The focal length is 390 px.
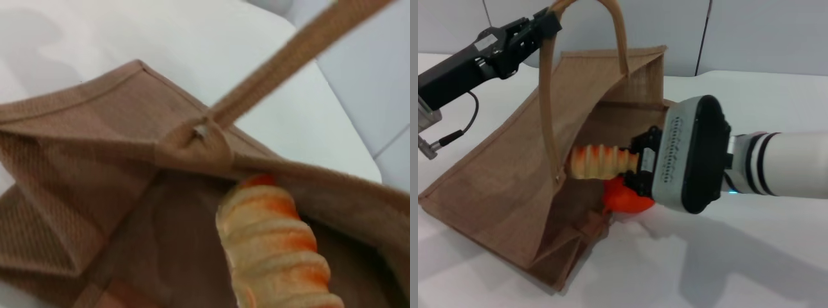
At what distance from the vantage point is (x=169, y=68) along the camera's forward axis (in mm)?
439

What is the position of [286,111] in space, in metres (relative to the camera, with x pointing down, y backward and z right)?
(-0.056, -0.503, 0.099)

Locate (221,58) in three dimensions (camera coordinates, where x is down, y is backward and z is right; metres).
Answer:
(-0.128, -0.513, 0.016)

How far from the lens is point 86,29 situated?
0.414 m

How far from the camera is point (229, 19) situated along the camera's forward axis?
0.611m

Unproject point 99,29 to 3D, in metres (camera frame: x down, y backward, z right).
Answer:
(-0.136, -0.424, -0.120)

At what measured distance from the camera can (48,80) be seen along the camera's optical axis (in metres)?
0.337

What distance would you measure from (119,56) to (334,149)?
282 millimetres

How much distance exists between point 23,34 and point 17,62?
43mm

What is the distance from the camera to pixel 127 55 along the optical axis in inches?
16.38

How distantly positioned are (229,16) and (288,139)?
0.263 metres

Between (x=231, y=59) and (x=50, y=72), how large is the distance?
0.254 metres

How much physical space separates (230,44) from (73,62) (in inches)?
9.94

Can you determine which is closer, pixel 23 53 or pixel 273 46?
pixel 23 53

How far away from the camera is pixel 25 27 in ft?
1.213

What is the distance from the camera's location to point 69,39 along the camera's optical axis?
1.273ft

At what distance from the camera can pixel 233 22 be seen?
61.0cm

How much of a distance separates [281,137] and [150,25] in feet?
0.698

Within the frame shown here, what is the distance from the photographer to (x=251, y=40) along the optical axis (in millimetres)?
597

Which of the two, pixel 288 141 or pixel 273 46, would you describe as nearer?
pixel 288 141

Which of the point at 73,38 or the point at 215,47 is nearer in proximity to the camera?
the point at 73,38
